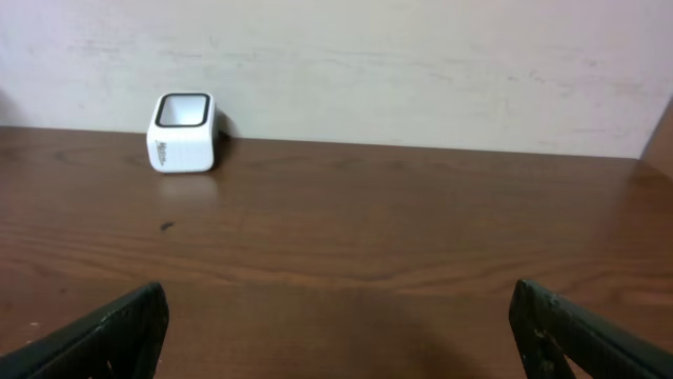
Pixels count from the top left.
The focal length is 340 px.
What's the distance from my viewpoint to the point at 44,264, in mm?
That's 328 millimetres.
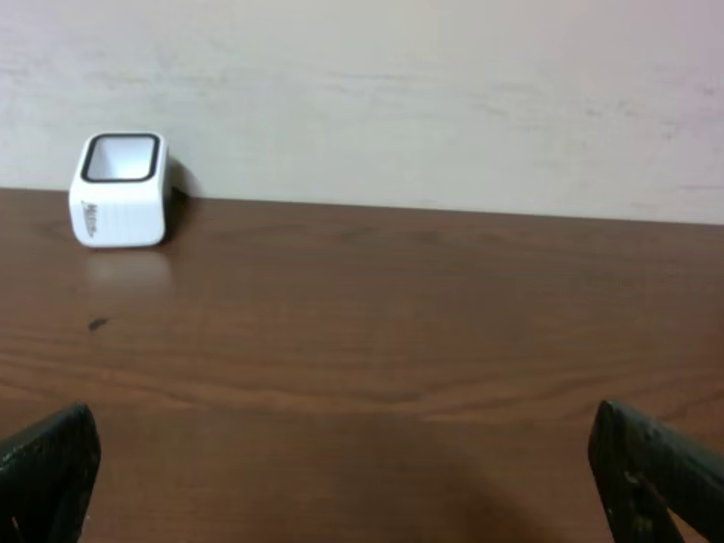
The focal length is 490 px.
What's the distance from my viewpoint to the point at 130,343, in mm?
That's 361 millimetres.
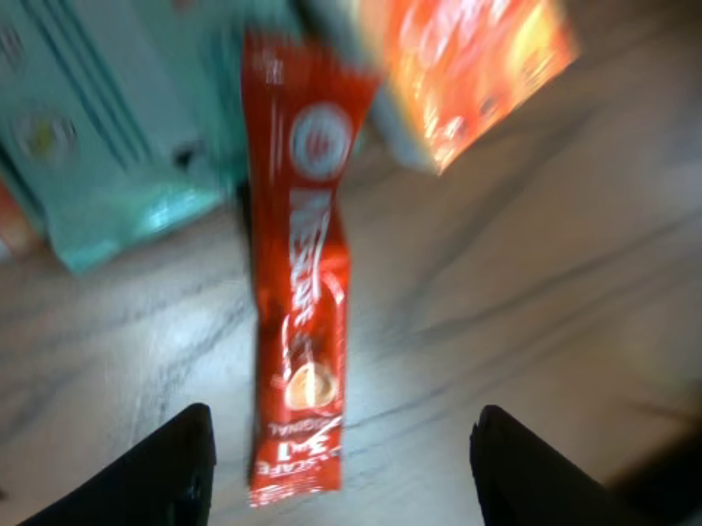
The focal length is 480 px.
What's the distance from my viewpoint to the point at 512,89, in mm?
That's 126 millimetres.
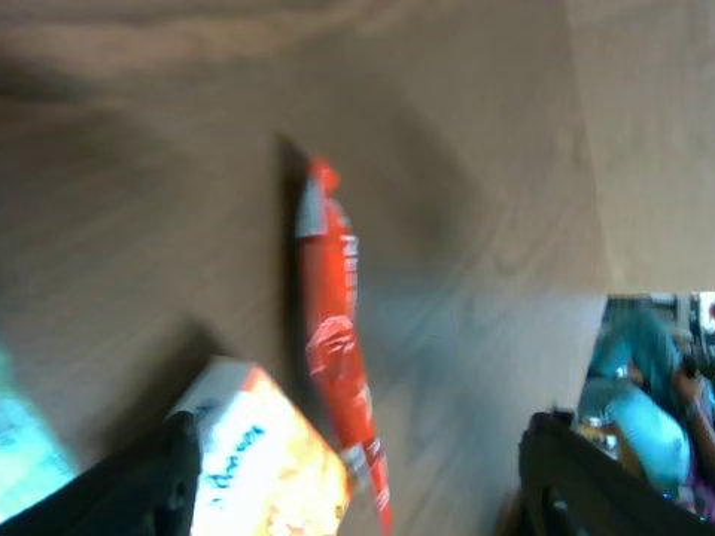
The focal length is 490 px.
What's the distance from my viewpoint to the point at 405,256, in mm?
That's 278 millimetres.
